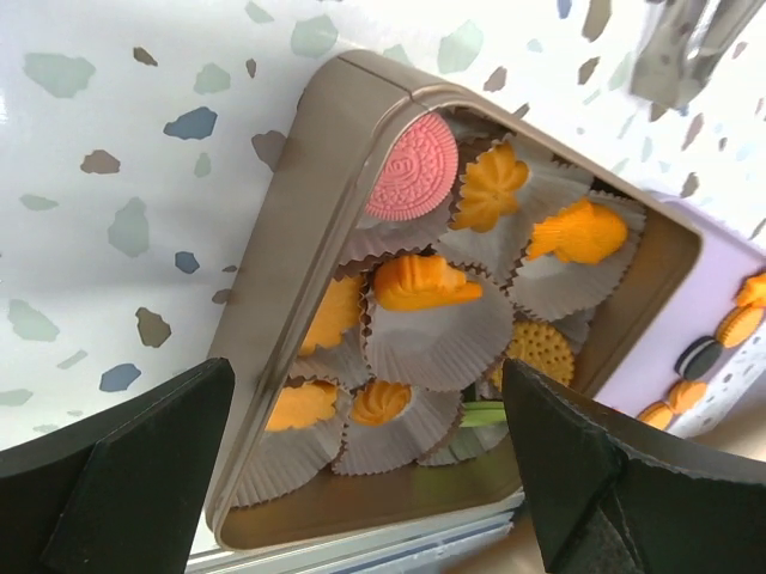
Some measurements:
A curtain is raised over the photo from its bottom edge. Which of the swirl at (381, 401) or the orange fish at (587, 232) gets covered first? the swirl
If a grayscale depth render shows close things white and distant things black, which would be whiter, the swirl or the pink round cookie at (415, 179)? the pink round cookie
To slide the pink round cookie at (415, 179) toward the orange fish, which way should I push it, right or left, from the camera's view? right
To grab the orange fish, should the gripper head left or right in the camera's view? right
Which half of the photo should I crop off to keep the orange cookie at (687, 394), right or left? left
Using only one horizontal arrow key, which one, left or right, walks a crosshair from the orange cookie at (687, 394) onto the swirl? left
